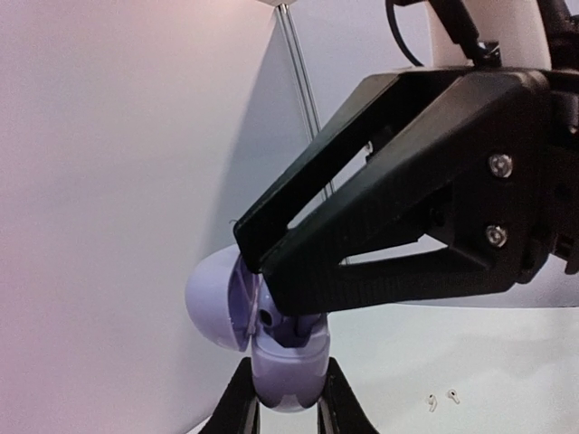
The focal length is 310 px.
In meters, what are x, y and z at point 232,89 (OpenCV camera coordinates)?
(-0.126, -0.279, 0.658)

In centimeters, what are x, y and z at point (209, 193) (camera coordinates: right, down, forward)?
(-15.4, -3.6, 59.8)

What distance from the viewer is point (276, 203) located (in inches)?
3.45

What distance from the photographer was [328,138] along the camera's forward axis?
92mm

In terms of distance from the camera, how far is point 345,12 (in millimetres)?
713

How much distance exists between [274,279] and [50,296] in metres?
0.46

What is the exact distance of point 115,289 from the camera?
0.43m

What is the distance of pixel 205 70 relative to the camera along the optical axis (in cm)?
59.9

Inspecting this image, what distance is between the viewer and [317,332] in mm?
72

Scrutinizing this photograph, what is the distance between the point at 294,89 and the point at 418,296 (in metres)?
0.85

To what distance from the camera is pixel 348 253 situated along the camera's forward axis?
0.07 m

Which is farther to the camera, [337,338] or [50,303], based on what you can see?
[337,338]

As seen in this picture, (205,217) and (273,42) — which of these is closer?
(205,217)

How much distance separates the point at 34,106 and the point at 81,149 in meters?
0.11

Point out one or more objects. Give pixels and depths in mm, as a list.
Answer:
- lavender charging case [287,366]: 66 mm

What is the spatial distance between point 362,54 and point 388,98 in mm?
759

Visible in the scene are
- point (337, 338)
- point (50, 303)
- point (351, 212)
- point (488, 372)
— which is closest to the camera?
point (351, 212)

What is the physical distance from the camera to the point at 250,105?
700 millimetres
